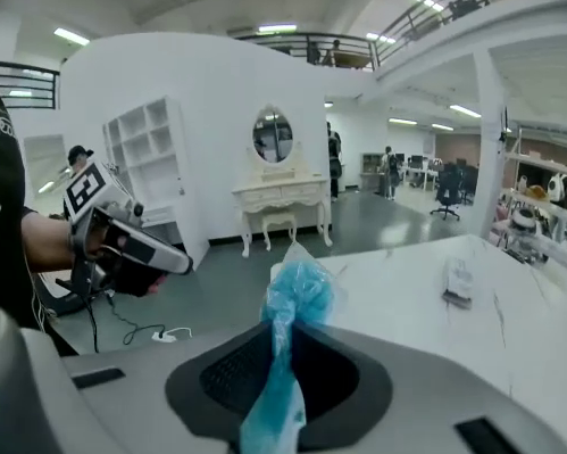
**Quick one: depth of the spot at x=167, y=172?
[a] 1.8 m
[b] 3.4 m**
a

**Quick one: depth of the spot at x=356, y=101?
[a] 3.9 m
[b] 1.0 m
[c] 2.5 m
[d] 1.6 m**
a

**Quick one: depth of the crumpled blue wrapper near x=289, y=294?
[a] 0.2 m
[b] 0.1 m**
b

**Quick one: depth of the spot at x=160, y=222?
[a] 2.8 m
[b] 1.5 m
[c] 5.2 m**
b

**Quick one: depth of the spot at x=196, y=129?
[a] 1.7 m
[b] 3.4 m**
a

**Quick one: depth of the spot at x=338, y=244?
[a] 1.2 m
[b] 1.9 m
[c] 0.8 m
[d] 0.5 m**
b

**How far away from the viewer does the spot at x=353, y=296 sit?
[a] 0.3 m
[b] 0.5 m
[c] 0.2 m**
a

